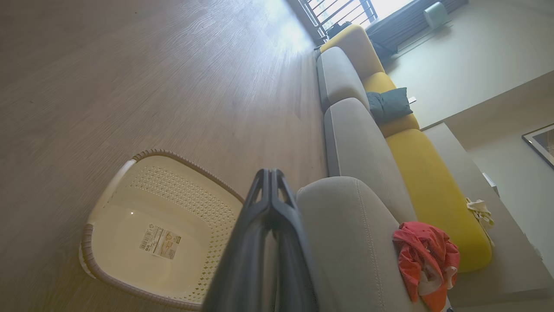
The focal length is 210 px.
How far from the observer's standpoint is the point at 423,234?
56.6cm

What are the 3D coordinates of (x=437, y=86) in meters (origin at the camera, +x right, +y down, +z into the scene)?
(1.685, -0.659, 2.156)

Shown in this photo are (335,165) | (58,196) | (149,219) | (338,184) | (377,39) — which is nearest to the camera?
(58,196)

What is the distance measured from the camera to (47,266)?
12.30 inches

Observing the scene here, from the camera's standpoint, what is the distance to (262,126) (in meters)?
0.993

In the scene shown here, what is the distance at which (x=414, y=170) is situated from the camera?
148.5cm

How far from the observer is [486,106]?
1774mm

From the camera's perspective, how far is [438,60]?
234.4 cm

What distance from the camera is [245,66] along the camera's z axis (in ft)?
3.617

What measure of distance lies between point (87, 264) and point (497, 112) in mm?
2737

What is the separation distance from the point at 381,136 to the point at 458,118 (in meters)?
0.949

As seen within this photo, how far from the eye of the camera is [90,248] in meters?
0.261

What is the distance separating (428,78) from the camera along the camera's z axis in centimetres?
230.1

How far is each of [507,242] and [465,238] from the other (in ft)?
1.099

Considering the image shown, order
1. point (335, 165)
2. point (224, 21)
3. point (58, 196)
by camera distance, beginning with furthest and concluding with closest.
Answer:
point (335, 165) > point (224, 21) > point (58, 196)

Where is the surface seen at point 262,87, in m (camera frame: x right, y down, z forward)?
(-0.069, -0.336, 1.153)

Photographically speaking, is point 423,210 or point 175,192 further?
point 423,210

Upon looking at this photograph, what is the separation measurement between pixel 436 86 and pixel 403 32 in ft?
3.970

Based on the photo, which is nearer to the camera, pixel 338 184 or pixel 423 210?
pixel 338 184

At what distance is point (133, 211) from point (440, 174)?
168.1 centimetres

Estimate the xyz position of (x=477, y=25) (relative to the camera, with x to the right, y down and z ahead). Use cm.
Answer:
(230.0, -141.6, 227.1)

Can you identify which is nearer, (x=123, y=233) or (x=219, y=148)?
(x=123, y=233)

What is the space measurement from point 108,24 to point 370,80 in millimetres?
2489
